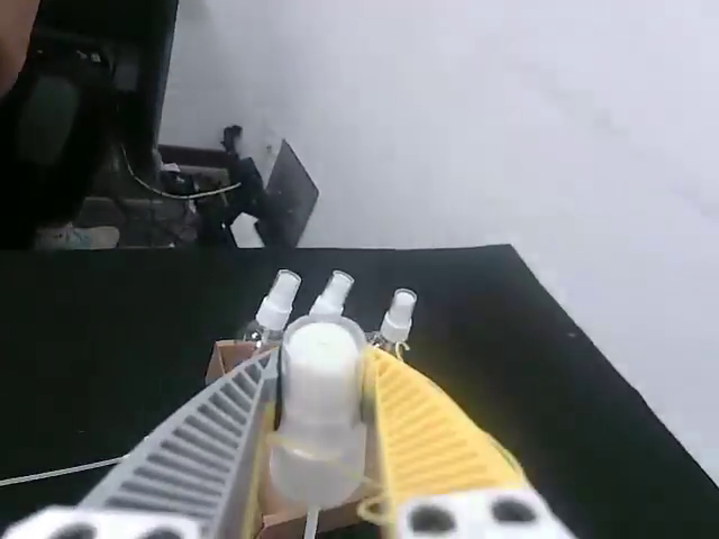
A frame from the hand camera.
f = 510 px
Query: distance from camera to the surface at column 591, row 181?
Result: 74.5 centimeters
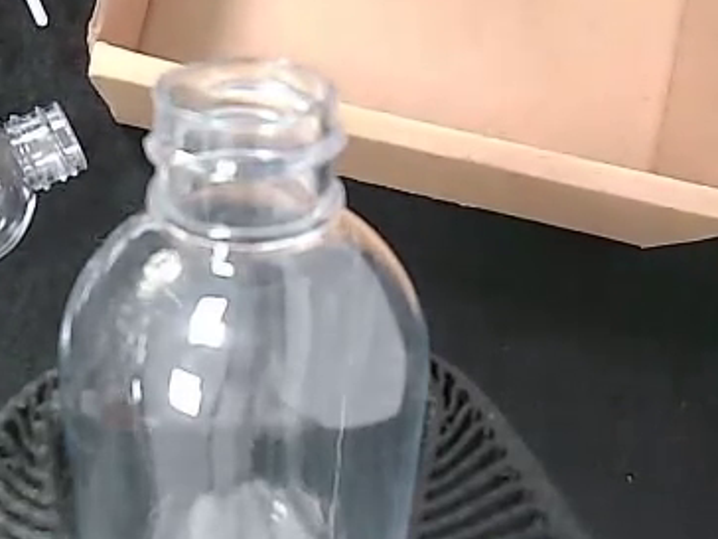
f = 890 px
Query: distance from camera to the surface at column 559, row 538?
Result: 9.6 centimeters
